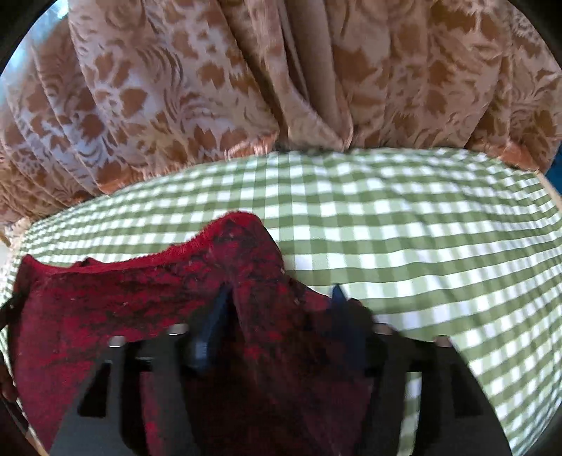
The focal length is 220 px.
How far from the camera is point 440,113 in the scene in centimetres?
23.8

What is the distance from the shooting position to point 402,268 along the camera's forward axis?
0.17m

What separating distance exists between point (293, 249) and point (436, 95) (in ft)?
1.05

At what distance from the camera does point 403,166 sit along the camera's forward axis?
236 millimetres

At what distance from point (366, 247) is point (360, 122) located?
0.559ft

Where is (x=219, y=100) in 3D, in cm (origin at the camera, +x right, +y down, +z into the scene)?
(-8.6, -18.5, 25.2)

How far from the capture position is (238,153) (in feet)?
1.08

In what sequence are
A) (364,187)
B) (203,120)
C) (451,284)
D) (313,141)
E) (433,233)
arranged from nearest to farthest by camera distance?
(451,284), (433,233), (364,187), (313,141), (203,120)

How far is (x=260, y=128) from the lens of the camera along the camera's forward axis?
0.29 meters

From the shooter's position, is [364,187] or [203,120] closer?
[364,187]

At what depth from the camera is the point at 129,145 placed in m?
0.29

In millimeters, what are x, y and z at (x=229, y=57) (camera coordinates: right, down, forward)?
(-58, -198, 179)

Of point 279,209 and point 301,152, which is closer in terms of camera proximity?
point 279,209

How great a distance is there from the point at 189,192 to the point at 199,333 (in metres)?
0.23

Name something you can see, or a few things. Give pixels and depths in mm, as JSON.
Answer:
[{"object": "checked cloth", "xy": [422, 228], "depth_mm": 186}]

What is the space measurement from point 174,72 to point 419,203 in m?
0.36

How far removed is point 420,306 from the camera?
0.476ft

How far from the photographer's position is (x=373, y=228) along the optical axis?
196 millimetres
